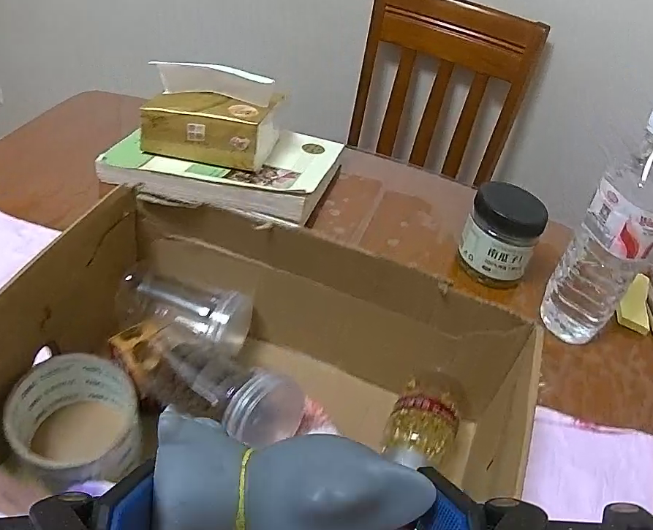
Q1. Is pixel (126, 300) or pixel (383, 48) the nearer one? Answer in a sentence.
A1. When pixel (126, 300) and pixel (383, 48) are compared by distance to the camera, the closer is pixel (126, 300).

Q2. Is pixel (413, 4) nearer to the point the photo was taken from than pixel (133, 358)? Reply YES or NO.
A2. NO

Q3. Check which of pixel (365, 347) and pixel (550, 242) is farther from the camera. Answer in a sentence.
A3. Out of pixel (365, 347) and pixel (550, 242), the one further from the camera is pixel (550, 242).

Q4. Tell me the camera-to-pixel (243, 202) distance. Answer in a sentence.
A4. From where the picture was taken, pixel (243, 202) is about 20.7 inches away.

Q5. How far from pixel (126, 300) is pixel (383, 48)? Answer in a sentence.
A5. A string stretched from pixel (383, 48) to pixel (126, 300) would measure 40.0 inches.

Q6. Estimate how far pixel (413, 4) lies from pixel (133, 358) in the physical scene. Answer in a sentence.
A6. A string stretched from pixel (133, 358) to pixel (413, 4) would measure 41.3 inches.

